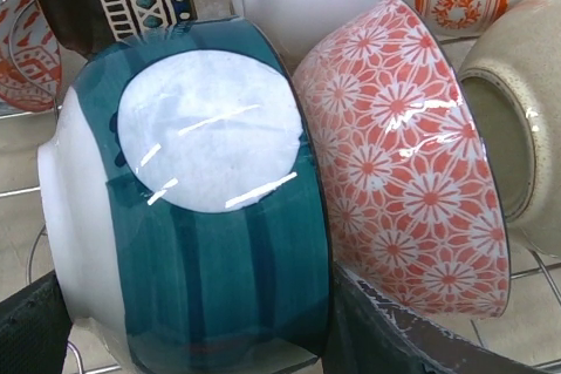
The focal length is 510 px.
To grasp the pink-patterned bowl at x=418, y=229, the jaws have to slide right.
